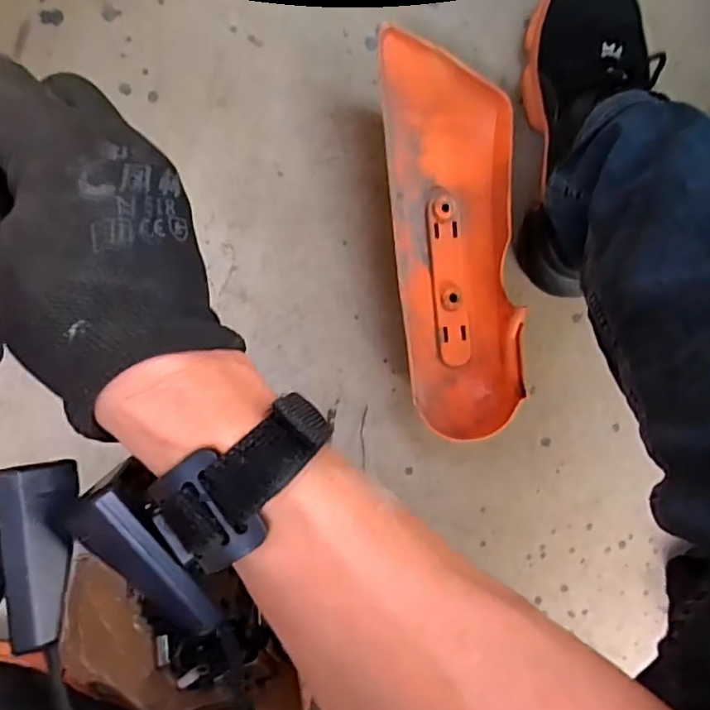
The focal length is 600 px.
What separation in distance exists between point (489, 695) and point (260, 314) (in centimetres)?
40.6

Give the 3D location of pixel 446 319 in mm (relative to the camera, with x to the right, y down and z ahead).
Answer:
(84, -33, 547)

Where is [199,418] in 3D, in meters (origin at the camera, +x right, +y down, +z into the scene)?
(-0.050, 0.020, 0.191)

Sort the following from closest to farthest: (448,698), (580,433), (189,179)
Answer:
(448,698)
(189,179)
(580,433)

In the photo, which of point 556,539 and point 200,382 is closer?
point 200,382

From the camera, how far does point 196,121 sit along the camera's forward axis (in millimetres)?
526

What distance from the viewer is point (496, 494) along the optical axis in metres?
0.56

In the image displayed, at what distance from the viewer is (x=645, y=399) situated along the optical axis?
299mm

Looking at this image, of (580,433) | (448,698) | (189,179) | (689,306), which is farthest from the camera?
(580,433)

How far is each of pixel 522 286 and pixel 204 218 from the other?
0.30 m

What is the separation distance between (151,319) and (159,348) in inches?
0.40

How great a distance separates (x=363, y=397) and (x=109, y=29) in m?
0.39

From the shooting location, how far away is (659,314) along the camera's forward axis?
30.3 cm

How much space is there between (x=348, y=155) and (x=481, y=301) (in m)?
0.18

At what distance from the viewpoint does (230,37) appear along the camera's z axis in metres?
0.53

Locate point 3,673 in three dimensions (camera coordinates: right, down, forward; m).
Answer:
(-0.288, 0.261, 0.490)

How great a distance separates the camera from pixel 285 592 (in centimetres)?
18.9

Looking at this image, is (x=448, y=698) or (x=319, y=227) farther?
(x=319, y=227)

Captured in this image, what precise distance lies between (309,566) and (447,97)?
430 millimetres

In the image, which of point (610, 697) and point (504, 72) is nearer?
point (610, 697)

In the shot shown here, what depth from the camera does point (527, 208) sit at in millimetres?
550

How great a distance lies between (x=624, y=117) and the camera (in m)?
0.41

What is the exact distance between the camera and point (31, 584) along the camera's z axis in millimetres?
227
